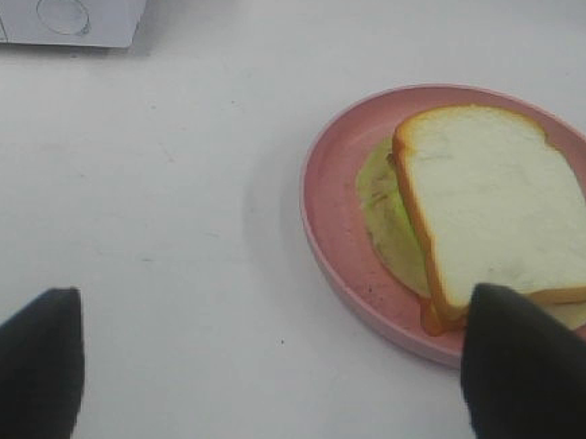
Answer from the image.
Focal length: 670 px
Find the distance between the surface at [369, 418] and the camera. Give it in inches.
14.4
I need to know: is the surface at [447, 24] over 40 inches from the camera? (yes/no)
no
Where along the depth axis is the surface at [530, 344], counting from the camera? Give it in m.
0.099
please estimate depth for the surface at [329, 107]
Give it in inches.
19.6
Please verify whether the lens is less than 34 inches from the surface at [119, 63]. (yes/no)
yes
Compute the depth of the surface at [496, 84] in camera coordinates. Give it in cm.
52.5
